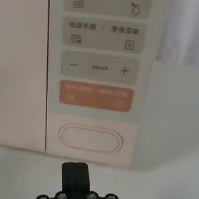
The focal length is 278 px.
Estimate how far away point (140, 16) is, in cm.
18.8
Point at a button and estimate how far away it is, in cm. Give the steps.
Location: (89, 139)
Endpoints: (58, 133), (122, 144)
Size in the image = sqrt((122 - 58)**2 + (144 - 133)**2) = 65 px
Real size ~ 5.7 cm
Distance = focal length * real size / size in the image = 278 * 5.7 / 65 = 24.4 cm
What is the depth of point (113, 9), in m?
0.188
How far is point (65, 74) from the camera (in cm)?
22.0
